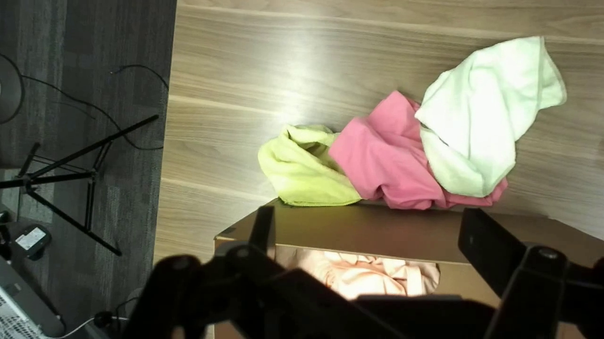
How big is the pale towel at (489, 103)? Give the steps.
Physical size ≈ 24.4 cm
Opposite edges: (433, 171), (543, 41)
Size in the image = √((543 - 433)² + (171 - 41)²) = 170 px
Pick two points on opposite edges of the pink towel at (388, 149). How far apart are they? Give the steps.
Physical size ≈ 21.4 cm
Opposite edges: (353, 119), (453, 205)
Size in the image = √((453 - 353)² + (205 - 119)²) = 132 px
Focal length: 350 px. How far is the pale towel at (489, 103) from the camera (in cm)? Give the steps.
Distance = focal length × physical size / size in the image = 350 × 24.4 / 170 = 50.2 cm
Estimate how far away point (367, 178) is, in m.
0.51
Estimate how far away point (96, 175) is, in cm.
152.9
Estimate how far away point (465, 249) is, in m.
0.16
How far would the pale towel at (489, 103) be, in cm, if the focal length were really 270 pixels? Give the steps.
Distance = focal length × physical size / size in the image = 270 × 24.4 / 170 = 38.8 cm
